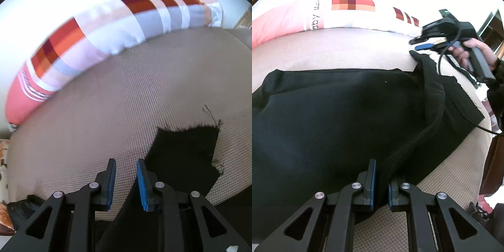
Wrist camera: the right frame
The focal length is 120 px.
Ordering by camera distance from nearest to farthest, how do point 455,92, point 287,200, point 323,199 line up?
1. point 323,199
2. point 287,200
3. point 455,92

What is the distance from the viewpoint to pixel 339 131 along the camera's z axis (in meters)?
0.134

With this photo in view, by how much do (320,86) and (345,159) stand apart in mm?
111

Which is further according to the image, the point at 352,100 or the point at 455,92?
the point at 455,92

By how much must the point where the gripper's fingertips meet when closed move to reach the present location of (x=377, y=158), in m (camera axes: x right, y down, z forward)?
(-0.002, -0.003, 0.003)

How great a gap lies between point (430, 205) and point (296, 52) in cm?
36.1

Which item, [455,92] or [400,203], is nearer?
[400,203]

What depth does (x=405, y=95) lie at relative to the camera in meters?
0.198

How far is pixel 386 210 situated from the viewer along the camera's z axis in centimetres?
10.9

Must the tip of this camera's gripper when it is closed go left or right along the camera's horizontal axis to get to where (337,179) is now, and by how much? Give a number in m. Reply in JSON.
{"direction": "left", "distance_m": 0.043}

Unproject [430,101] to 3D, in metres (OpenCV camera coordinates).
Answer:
(0.088, -0.042, 0.187)

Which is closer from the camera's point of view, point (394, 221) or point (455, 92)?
point (394, 221)

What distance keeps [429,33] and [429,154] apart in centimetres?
24.5

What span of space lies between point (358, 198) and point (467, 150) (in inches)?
9.18

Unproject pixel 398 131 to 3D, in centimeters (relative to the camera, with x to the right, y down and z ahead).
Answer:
(2.8, 0.8, 15.8)

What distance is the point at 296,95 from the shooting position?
0.137 metres

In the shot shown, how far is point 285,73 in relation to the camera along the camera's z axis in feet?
0.475

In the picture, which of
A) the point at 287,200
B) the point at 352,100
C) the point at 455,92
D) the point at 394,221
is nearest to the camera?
the point at 287,200

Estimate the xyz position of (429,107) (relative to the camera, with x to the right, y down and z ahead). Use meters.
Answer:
(0.084, -0.031, 0.184)

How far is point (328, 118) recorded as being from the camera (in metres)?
0.136

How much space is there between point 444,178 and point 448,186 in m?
0.015

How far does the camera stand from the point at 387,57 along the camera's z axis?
283 mm

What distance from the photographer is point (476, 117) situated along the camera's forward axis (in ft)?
0.862

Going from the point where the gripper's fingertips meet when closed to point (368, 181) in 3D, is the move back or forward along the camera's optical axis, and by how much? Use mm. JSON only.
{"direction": "back", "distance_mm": 48}

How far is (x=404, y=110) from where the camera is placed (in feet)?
0.591

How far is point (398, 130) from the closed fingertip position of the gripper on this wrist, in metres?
0.052

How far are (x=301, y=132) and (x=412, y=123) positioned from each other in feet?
0.489
